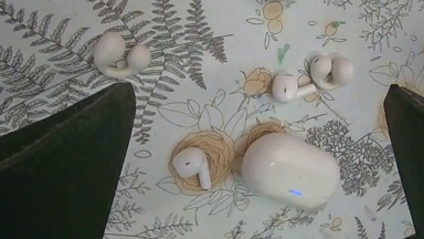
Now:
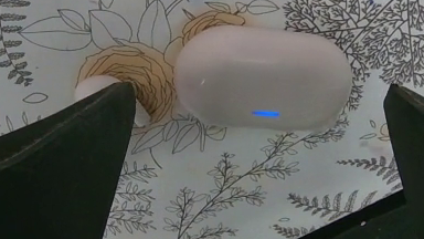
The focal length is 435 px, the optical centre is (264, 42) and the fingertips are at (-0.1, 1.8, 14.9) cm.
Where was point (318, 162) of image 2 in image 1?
out of view
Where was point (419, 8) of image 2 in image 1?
[370, 147]
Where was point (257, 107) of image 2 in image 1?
[292, 187]
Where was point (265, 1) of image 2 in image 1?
[299, 124]
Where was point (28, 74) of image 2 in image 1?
[147, 136]
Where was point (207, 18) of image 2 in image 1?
[266, 126]
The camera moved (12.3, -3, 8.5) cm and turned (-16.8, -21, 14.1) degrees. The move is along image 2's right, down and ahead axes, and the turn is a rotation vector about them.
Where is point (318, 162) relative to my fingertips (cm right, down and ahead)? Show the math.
Same point in image 1: out of view, so can't triangulate
Depth by eye ~ 20.1 cm
Right of the camera = (x - centre x) * depth / focal length = (318 - 264) * 20.1 / 435 = 2.5 cm
Down from the camera = (y - centre y) * depth / focal length = (162 - 42) * 20.1 / 435 = 5.5 cm
Offset = (right, down, depth) - fingertips = (2.5, 5.5, 20.1) - (-0.1, 1.8, 14.9) = (2.6, 3.7, 5.2) cm
Is that point where the fingertips would close? no
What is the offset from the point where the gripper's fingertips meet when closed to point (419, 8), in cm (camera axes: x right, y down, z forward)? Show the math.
Same point in image 1: (370, 147)
Lens distortion: small
With the camera's turn undone = (370, 147) rotated by (16.8, 21, -14.1) degrees = (571, -31)
Disparity in x = 571 - 419 = 152 px
Pixels from centre = 571 - 264 = 307 px
Depth = (focal length * move right - pixels from centre * move ahead) / disparity = (435 * 12.3 - 307 * 8.5) / 152 = (5350.5 - 2609.5) / 152 = 2741 / 152 = 18.0 cm
Right of the camera = (x - centre x) * depth / focal length = (419 - 264) * 18.0 / 435 = 6.4 cm
Down from the camera = (y - centre y) * depth / focal length = (8 - 42) * 18.0 / 435 = -1.4 cm
Offset = (right, down, depth) - fingertips = (6.4, -1.4, 18.0) - (-0.1, 1.8, 14.9) = (6.5, -3.2, 3.1) cm
Is that point where the fingertips would close? no
